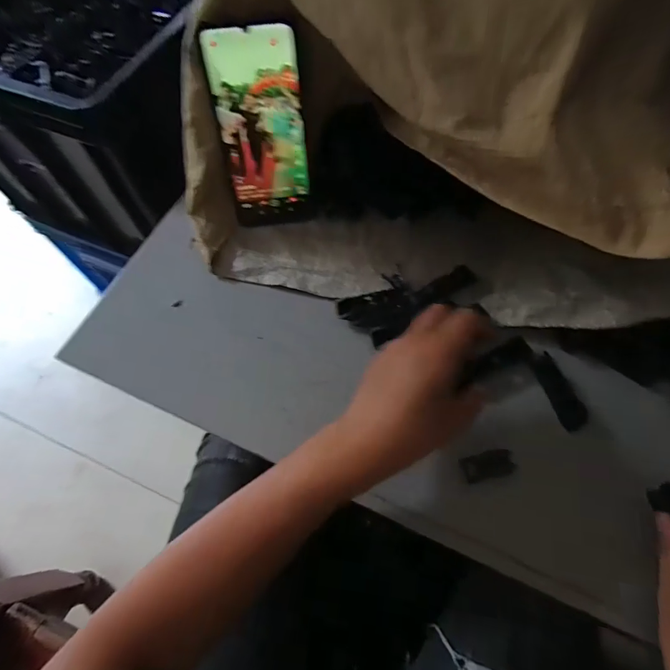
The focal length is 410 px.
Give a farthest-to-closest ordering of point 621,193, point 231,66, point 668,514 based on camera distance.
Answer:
1. point 231,66
2. point 668,514
3. point 621,193

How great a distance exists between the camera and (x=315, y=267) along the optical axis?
40.7cm

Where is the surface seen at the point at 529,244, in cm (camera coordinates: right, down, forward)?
(18.3, -8.5, 38.4)

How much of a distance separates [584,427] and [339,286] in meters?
0.242

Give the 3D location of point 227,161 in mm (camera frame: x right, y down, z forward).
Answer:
(-102, -165, 389)

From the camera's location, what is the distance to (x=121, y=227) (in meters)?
0.704

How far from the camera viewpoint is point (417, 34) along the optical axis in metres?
0.256

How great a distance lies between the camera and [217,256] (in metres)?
0.409

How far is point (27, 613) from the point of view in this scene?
1.744ft

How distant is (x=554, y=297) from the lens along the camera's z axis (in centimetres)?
36.2

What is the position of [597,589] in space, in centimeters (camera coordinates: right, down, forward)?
(18.8, 18.3, 29.3)

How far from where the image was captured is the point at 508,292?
1.248 ft

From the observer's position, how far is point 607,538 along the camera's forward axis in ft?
0.990

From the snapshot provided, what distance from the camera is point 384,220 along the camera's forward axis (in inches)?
16.84

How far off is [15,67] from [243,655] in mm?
742

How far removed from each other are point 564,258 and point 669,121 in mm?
118

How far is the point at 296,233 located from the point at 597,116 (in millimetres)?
268

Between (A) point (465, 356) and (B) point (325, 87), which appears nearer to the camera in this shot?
(A) point (465, 356)

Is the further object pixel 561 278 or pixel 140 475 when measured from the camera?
pixel 140 475

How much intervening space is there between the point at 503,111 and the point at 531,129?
21 mm

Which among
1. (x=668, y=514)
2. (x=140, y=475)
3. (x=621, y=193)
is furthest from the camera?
(x=140, y=475)

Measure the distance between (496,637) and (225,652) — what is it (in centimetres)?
25.3

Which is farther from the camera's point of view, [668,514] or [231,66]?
[231,66]
